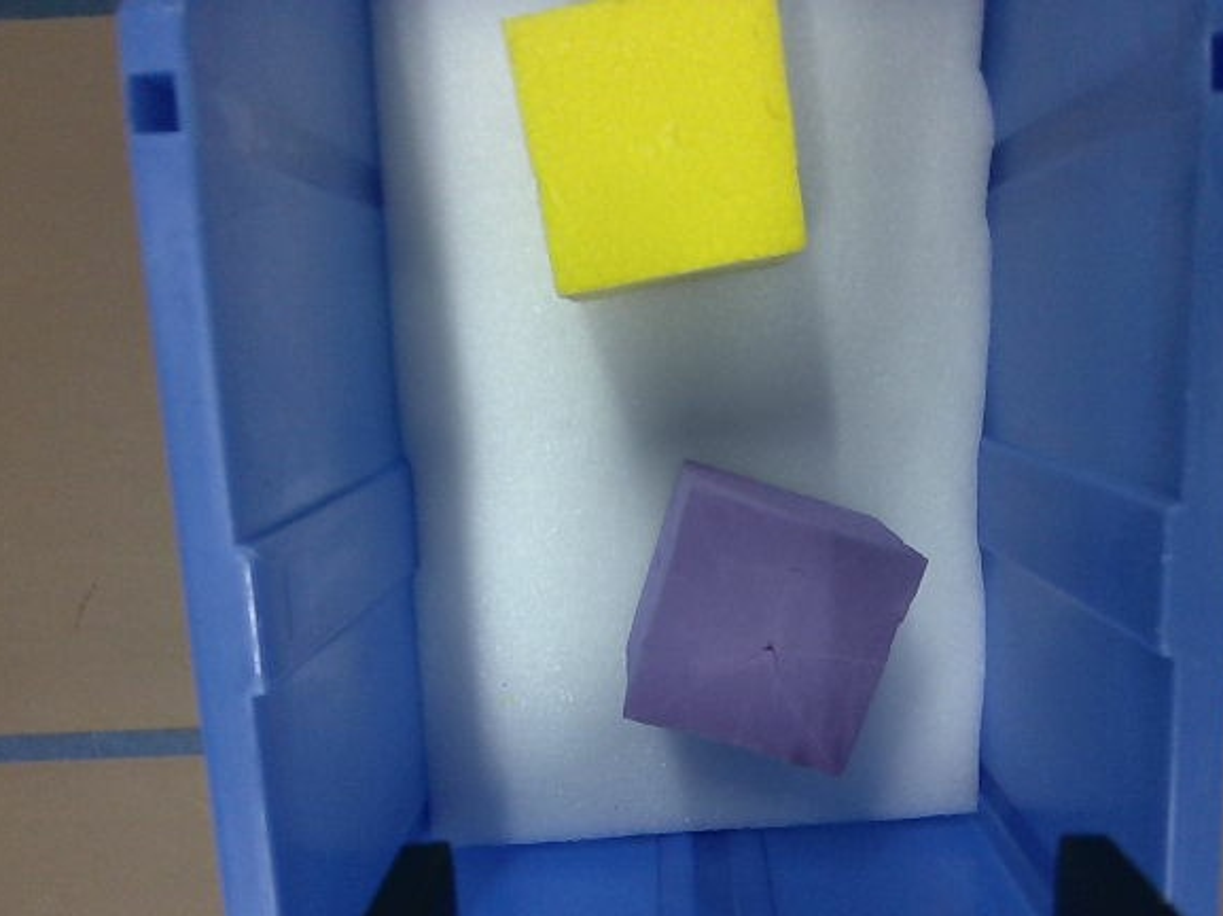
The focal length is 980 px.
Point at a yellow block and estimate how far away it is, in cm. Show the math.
Pixel: (660, 141)
Opposite edges: (530, 160), (790, 110)
Span in the image = sqrt((790 - 530)^2 + (160 - 110)^2) = 265 px
Actual span: about 5.9 cm
Distance from the camera = focal length * actual span / span in the image = 980 * 5.9 / 265 = 21.8 cm
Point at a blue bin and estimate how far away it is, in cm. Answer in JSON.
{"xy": [282, 531], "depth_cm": 20.7}
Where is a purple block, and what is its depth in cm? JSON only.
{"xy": [768, 645], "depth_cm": 24.0}
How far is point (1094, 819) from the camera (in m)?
0.230
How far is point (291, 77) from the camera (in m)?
0.219
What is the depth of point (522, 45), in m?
0.214
